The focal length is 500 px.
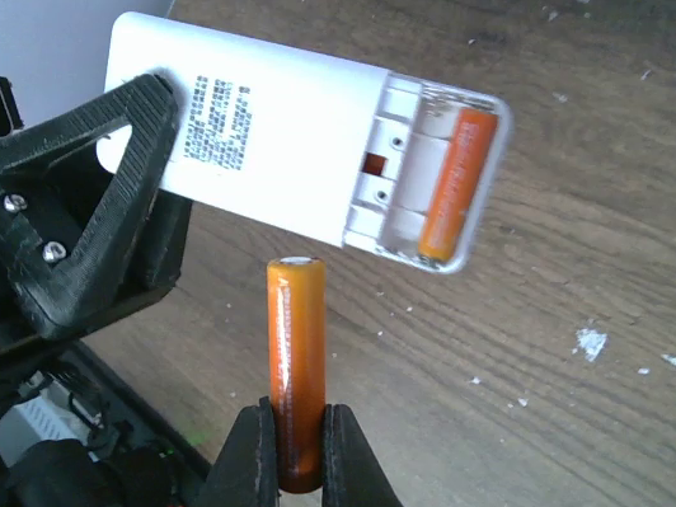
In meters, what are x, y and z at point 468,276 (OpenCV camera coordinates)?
(0.093, 0.017, 0.360)

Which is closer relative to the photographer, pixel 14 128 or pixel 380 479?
pixel 380 479

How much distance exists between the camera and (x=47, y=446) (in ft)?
1.195

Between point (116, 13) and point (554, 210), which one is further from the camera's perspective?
point (116, 13)

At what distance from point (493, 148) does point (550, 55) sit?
0.259m

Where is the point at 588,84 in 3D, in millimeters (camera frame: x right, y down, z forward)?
(168, -113, 338)

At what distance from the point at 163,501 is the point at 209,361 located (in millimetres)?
126

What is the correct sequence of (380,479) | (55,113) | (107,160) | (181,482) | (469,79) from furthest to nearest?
(55,113) > (181,482) > (469,79) > (107,160) > (380,479)

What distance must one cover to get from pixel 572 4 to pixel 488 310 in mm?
219

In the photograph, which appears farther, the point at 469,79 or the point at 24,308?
the point at 469,79

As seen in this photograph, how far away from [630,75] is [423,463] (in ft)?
0.978

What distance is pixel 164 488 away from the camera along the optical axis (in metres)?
0.426

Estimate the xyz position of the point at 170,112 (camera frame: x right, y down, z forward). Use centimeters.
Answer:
(-5.0, -4.3, 14.7)

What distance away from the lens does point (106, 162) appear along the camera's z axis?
160 mm

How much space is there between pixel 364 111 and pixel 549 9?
0.288 m

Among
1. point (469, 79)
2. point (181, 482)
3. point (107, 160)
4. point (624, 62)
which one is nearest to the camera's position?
point (107, 160)

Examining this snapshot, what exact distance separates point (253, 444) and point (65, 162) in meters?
0.138

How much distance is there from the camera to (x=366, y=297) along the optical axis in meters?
0.392

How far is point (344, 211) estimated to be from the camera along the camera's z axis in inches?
5.75

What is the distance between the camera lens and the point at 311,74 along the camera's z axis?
0.464ft

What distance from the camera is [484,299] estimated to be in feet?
1.162

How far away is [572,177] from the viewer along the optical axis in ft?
1.106

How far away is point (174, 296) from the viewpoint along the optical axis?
47.9 centimetres
